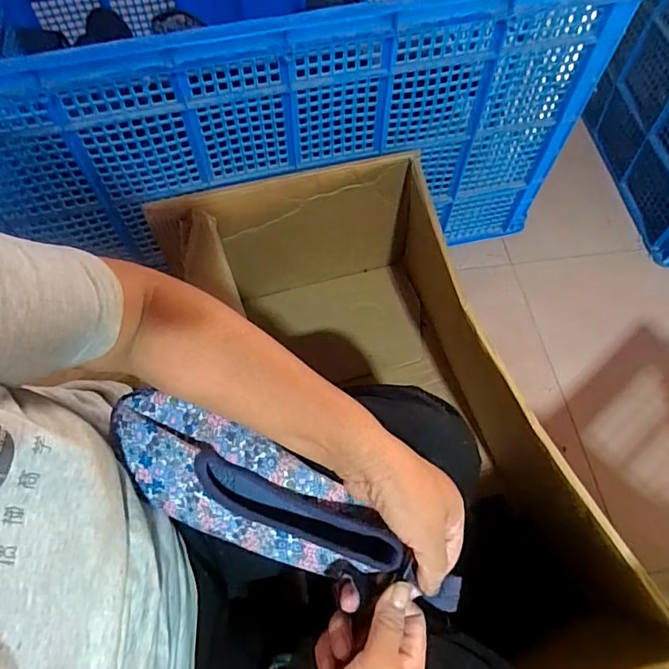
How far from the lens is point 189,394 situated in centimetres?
38.9

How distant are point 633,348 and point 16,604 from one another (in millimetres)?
1028

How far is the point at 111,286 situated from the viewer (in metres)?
0.34

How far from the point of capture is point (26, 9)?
3.328ft

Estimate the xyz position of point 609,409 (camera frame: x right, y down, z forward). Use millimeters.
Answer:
(496, 135, 905)

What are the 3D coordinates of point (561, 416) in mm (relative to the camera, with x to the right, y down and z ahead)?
(410, 148, 905)

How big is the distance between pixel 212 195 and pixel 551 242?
757 millimetres

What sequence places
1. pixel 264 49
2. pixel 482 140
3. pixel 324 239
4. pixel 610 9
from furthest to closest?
pixel 324 239
pixel 482 140
pixel 610 9
pixel 264 49

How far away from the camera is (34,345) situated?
0.29 m

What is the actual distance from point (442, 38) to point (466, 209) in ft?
1.28

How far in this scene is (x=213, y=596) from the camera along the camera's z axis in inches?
16.50

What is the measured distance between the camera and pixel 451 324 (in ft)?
3.35

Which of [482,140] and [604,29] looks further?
[482,140]

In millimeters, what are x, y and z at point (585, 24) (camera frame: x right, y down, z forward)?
(350, -435, 689)

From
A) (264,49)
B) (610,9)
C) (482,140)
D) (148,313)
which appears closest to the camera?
(148,313)

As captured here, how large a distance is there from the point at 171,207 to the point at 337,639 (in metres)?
0.62

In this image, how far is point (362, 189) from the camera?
81.7 cm

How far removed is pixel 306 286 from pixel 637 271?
0.70 metres

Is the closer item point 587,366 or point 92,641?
point 92,641

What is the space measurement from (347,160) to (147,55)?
32.7 centimetres

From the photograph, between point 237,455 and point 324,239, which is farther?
point 324,239

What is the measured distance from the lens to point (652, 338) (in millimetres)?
972

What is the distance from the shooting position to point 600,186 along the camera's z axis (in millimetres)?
1151
